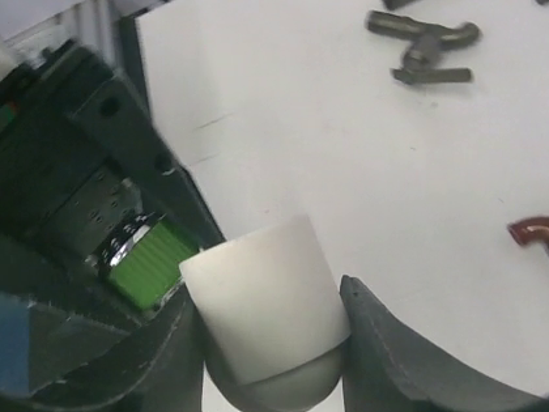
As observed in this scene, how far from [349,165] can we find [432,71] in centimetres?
10.6

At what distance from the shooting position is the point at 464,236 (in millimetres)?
400

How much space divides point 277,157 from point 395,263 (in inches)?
6.11

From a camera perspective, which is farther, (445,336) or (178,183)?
(445,336)

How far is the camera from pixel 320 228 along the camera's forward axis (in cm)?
44.4

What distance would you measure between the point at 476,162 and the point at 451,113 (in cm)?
5.4

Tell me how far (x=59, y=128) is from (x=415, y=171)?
331 mm

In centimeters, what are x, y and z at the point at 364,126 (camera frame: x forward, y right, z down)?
(47.3, 8.3, -7.3)

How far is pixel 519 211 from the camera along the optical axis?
394 mm

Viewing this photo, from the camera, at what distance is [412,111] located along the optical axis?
0.463 meters

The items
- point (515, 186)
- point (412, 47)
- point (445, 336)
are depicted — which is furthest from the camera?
point (412, 47)

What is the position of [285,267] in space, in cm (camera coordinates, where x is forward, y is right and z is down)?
(11.9, 0.3, 1.4)

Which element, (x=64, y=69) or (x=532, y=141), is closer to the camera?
(x=64, y=69)

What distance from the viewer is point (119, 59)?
0.635m

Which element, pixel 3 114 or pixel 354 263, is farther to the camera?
pixel 354 263

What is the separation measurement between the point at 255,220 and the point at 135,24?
0.345 meters

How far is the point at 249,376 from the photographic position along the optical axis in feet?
0.384

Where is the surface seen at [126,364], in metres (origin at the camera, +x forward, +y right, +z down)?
(0.085, -0.025, 0.027)

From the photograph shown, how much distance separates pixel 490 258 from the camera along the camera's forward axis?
1.267 feet

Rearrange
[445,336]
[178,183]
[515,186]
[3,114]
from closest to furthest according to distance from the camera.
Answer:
[3,114] → [178,183] → [445,336] → [515,186]

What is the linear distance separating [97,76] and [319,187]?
1.021 feet

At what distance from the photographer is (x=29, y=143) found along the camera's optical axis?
16.2 centimetres

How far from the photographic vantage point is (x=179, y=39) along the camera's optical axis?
0.609 m
